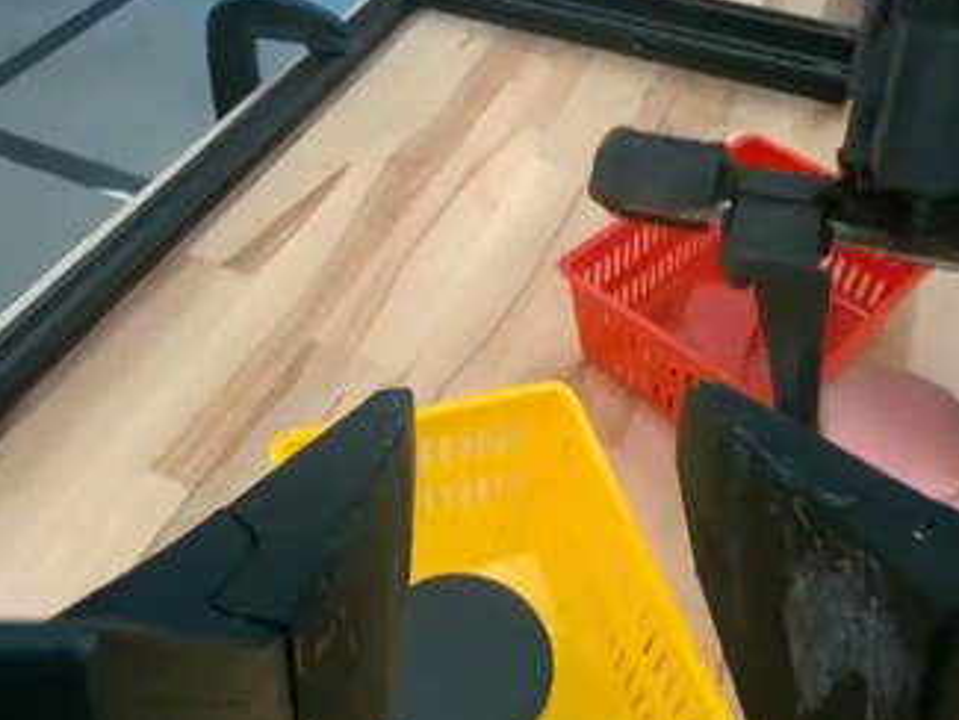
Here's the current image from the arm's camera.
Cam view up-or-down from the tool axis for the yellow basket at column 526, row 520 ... down
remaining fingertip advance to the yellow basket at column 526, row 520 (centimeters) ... 22
